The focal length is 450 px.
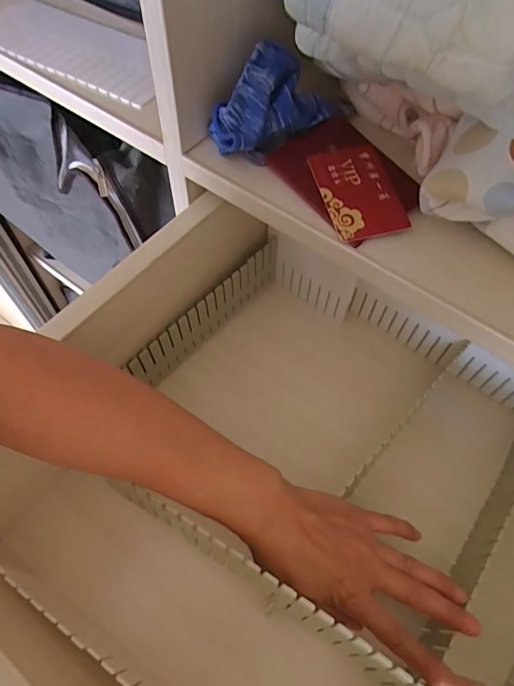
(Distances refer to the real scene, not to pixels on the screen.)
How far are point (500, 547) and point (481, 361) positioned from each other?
0.174 metres

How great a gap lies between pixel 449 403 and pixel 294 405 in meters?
0.163

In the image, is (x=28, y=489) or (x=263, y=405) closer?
(x=28, y=489)

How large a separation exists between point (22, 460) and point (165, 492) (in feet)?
0.543

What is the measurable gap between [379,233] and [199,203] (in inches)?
6.30

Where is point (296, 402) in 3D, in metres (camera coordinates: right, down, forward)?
(0.044, 0.065, 0.493)

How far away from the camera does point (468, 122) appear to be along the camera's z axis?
0.959 ft

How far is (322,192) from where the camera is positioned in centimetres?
33.6

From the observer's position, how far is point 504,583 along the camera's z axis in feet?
1.310

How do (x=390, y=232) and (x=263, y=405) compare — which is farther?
(x=263, y=405)

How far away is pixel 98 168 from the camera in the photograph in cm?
44.1

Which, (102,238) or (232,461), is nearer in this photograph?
(232,461)

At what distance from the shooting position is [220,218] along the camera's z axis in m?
0.407

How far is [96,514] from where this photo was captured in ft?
1.348

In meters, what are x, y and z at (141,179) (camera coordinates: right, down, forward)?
(-0.115, -0.163, 0.448)

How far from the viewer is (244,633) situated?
37.7 centimetres

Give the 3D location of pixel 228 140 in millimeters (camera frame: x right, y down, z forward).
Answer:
(-22, -154, 343)

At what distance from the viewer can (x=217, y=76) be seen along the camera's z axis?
1.258 feet

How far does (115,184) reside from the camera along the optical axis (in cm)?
44.5

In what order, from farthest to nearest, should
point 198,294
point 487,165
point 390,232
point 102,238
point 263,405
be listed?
point 102,238 > point 263,405 > point 198,294 > point 390,232 > point 487,165

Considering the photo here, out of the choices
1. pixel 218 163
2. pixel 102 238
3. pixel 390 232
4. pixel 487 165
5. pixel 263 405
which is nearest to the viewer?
pixel 487 165

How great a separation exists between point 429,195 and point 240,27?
0.207 m

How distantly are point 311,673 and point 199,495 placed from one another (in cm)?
20.7
